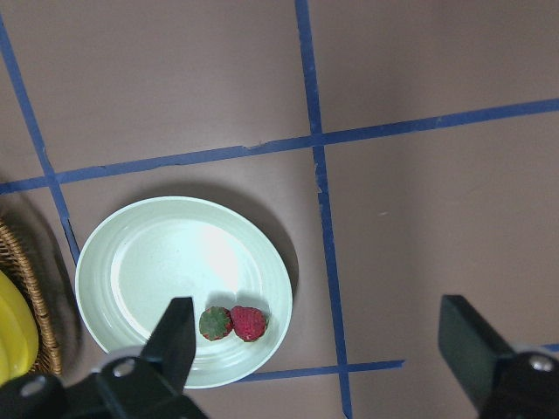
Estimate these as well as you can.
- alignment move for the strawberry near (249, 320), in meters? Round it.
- 0.05 meters to the left / 0.11 meters down.
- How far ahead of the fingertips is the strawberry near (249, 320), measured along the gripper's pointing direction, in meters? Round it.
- 0.19 meters.
